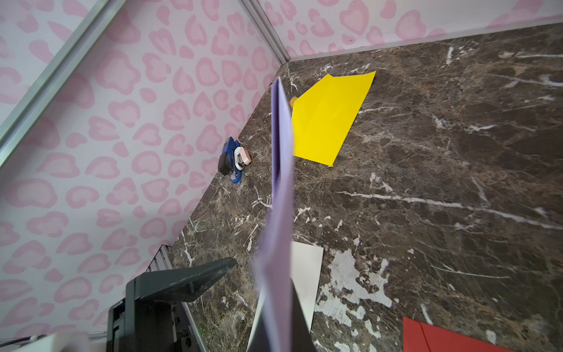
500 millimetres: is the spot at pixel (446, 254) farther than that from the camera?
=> Nope
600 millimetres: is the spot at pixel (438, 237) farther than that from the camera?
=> Nope
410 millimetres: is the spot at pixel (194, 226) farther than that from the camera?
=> Yep
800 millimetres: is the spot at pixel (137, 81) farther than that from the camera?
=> Nope
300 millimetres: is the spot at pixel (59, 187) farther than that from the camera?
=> Yep
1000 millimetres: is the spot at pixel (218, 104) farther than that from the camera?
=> Nope
